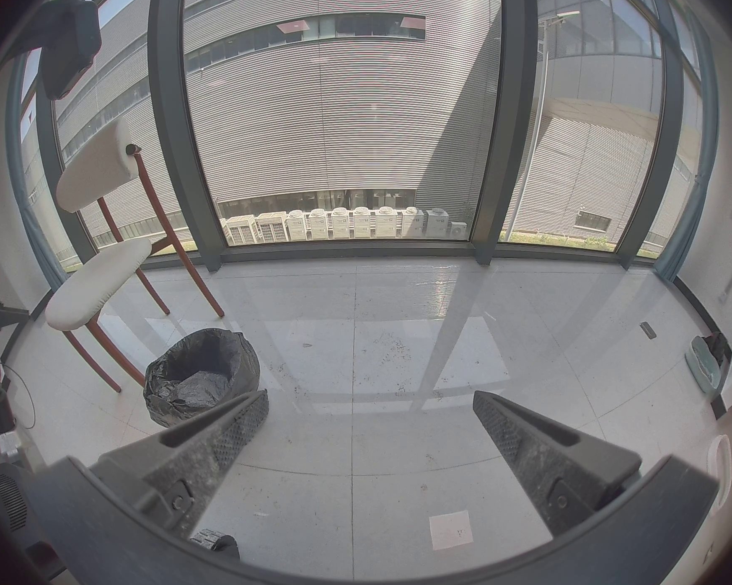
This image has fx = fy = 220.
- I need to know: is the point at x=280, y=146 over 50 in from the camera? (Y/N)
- N
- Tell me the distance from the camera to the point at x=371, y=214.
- 42 in
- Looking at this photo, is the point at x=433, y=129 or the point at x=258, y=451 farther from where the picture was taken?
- The point at x=433, y=129
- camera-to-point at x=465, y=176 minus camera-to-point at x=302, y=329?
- 6 in
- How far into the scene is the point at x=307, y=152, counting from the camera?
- 34 in
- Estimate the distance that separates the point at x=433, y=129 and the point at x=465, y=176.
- 11 in
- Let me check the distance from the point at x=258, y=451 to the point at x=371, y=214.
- 42 in
